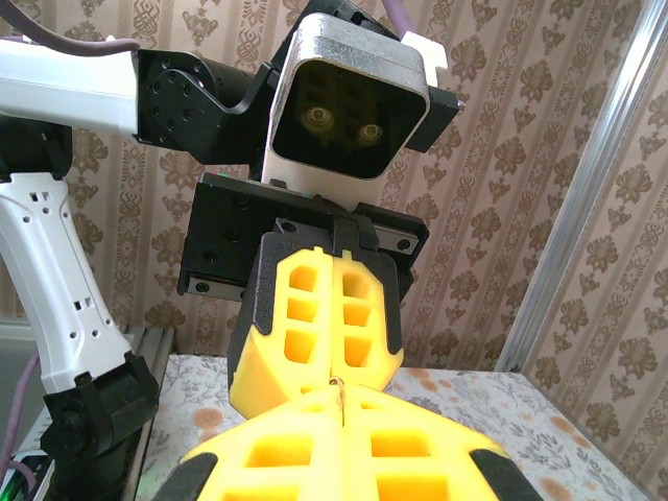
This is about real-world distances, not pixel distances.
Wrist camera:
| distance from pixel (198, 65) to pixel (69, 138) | 8 in |
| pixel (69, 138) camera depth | 14 in |
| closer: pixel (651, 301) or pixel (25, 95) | pixel (25, 95) |
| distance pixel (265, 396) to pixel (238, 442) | 2 in |
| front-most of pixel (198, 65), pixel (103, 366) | pixel (198, 65) |
